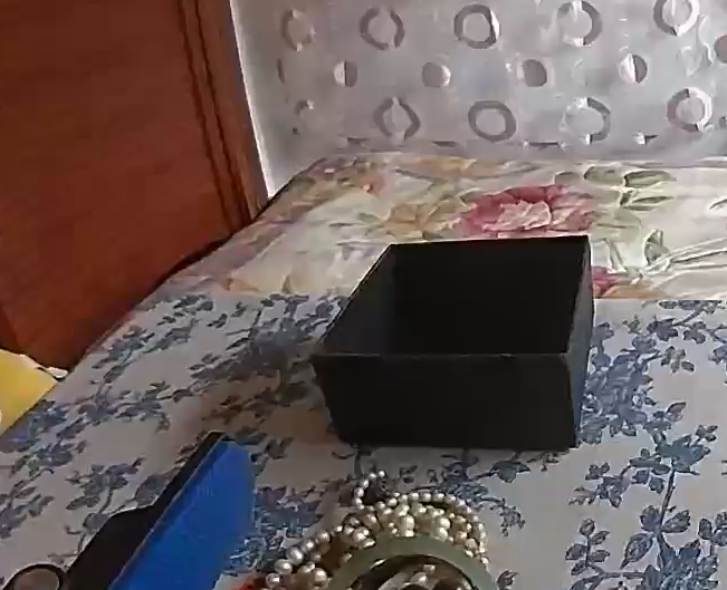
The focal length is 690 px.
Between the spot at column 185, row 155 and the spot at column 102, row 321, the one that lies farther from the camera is the spot at column 185, row 155.
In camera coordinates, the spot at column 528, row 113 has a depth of 214 centimeters.
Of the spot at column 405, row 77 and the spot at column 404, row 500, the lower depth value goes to the spot at column 404, row 500.
